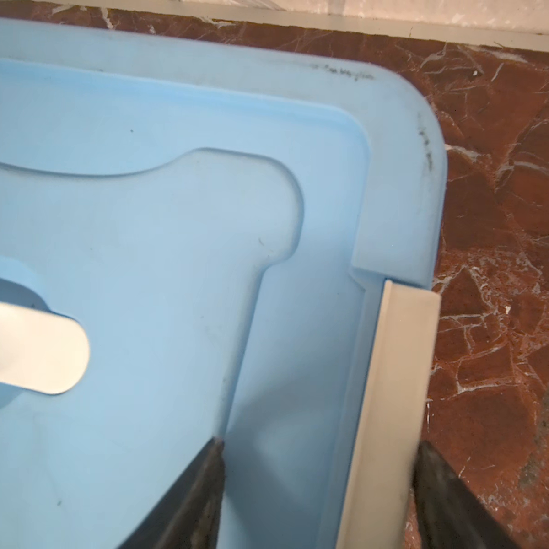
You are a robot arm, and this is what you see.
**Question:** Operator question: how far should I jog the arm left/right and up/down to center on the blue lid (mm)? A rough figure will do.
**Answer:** 42 millimetres to the left, then 61 millimetres up

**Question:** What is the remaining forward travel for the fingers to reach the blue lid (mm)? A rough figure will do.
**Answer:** 56 millimetres

